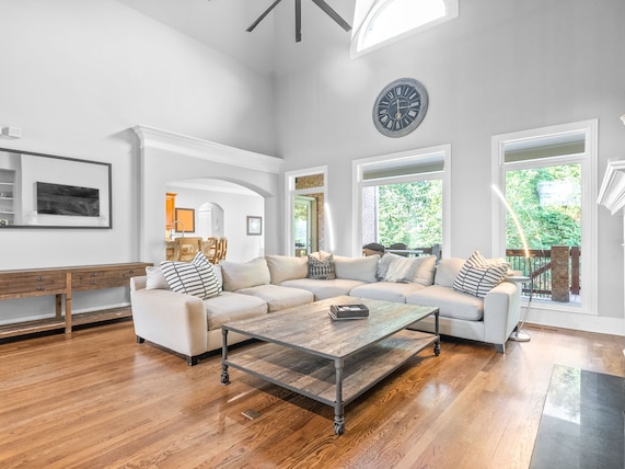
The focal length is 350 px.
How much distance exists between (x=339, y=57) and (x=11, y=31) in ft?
14.8

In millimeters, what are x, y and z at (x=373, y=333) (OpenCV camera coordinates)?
(426, 689, 2438)

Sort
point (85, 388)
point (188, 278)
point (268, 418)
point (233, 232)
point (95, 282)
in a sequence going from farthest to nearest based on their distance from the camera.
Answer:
point (233, 232)
point (95, 282)
point (188, 278)
point (85, 388)
point (268, 418)

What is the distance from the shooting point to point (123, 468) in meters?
1.67

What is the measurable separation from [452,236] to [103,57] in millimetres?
5378

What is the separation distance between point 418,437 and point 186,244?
5844 mm

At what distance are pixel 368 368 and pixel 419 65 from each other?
15.0 ft

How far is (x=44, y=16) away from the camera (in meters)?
4.22

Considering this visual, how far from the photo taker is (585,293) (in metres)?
4.02

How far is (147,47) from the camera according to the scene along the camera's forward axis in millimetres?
5187

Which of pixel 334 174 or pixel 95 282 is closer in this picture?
pixel 95 282

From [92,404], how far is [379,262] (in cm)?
366

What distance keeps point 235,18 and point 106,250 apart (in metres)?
4.32

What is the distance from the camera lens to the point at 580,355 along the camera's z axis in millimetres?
3202

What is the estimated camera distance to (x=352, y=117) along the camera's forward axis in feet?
19.5

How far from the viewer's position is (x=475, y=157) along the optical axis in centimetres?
473

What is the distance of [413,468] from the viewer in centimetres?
167

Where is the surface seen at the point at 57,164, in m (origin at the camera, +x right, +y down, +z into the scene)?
(-3.17, -0.86, 4.34)

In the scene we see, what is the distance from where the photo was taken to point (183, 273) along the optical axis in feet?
11.4

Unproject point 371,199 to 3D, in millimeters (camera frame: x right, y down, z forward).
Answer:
(993, -581, 5892)

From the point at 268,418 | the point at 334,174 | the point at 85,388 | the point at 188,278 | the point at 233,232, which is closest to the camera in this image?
the point at 268,418

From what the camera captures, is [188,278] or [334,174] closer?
[188,278]

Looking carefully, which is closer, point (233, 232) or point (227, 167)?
point (227, 167)
